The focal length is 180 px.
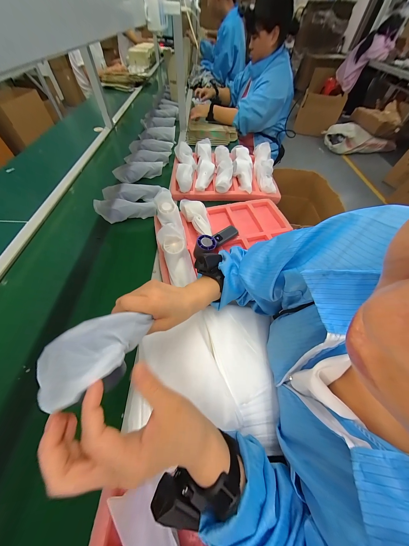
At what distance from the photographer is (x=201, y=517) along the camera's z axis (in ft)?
0.638

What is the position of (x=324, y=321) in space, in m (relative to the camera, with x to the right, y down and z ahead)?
(0.127, 0.051, 0.190)

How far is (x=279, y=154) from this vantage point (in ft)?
4.112

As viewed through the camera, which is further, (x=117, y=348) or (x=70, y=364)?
(x=117, y=348)

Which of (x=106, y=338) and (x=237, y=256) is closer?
(x=106, y=338)

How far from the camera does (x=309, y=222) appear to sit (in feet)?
4.369

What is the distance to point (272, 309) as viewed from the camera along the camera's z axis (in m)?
0.390

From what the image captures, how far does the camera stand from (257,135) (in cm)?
112.1

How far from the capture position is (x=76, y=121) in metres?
1.505

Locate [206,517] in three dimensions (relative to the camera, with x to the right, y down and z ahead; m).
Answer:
(0.002, 0.263, 0.194)

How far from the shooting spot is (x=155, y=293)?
257mm

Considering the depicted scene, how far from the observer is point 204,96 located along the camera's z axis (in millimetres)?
1091

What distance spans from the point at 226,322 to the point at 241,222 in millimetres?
352

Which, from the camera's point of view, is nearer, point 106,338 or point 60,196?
point 106,338

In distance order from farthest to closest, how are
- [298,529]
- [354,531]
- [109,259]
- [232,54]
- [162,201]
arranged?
[232,54] → [109,259] → [162,201] → [298,529] → [354,531]

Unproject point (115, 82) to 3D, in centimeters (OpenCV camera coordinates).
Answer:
(-60.5, -129.4, 122.5)

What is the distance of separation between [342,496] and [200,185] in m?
0.729

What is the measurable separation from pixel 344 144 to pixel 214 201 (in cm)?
237.5

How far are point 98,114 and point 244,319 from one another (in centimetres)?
198.4

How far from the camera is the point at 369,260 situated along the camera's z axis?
0.564ft

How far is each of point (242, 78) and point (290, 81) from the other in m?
0.304

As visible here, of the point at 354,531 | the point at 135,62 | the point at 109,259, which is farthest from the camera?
the point at 135,62

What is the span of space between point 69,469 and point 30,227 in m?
0.701
